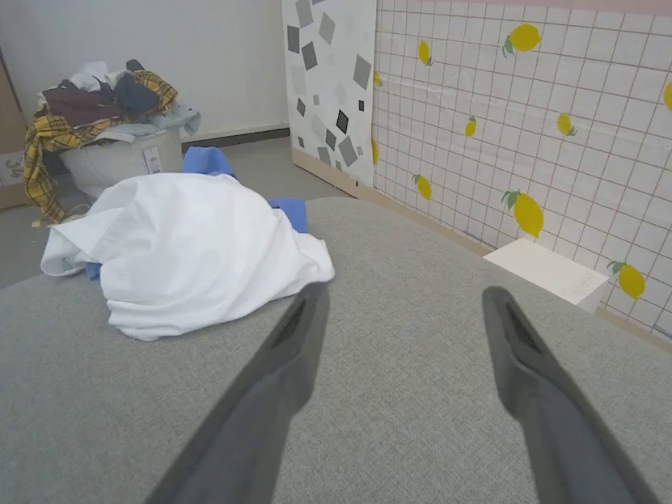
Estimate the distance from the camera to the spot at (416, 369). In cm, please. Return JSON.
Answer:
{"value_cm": 29.0}
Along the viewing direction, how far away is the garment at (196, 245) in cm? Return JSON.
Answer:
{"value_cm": 34.7}
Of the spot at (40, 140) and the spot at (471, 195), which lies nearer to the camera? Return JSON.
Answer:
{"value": "spot at (471, 195)"}
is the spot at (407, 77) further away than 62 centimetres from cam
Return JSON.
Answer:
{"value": true}
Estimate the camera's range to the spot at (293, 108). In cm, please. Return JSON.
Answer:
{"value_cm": 161.6}
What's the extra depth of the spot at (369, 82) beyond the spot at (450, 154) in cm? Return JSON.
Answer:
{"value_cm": 16.8}
